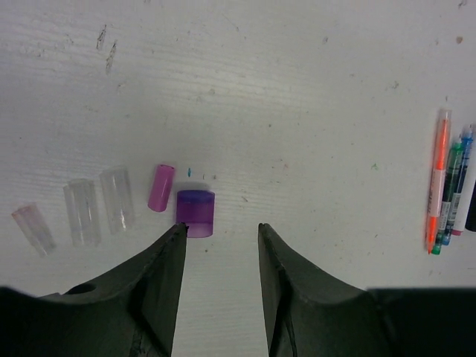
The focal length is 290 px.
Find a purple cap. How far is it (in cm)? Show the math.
Pixel: (195, 204)
Endpoints: (193, 237), (196, 190)
Size in the image = sqrt((196 - 193)^2 + (237 - 190)^2) = 47 px
Physical size ≈ 3.3 cm
Depth = focal length * physical size / size in the image = 290 * 3.3 / 47 = 20.4 cm
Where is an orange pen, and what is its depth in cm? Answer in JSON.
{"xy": [442, 144], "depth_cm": 26.0}
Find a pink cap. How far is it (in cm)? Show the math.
Pixel: (161, 190)
Endpoints: (156, 210), (166, 165)
Size in the image = sqrt((166 - 156)^2 + (210 - 165)^2) = 46 px
Physical size ≈ 3.1 cm
Depth = focal length * physical size / size in the image = 290 * 3.1 / 46 = 19.5 cm
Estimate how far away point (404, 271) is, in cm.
30.1
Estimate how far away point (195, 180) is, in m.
0.20
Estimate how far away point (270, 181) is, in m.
0.22
